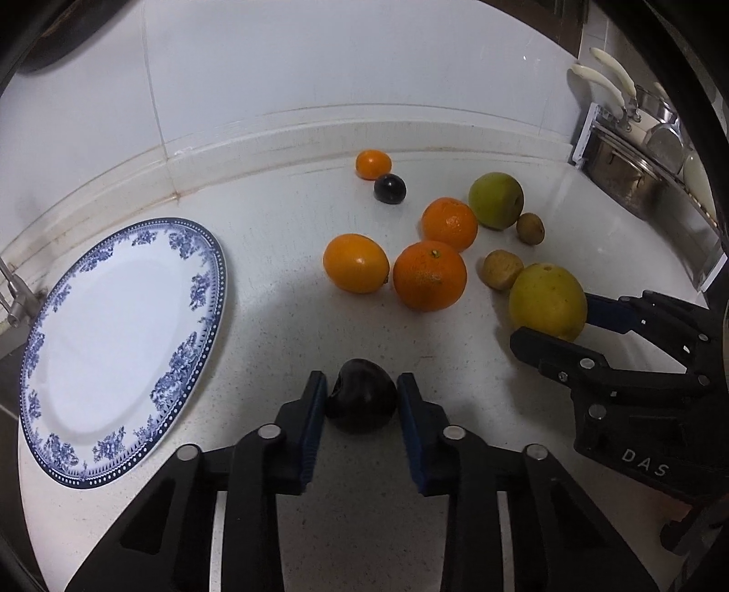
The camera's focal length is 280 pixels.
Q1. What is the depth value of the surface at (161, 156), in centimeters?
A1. Close to 20.6 centimeters.

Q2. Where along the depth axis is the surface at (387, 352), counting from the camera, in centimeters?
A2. About 14.0 centimeters.

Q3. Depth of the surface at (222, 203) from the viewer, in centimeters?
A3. The depth is 22.6 centimeters.

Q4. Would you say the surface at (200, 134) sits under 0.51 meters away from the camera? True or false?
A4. True

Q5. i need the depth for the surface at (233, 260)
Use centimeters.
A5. Somewhere near 17.7 centimeters.

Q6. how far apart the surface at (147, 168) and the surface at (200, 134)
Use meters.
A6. Best guess: 0.068 meters.

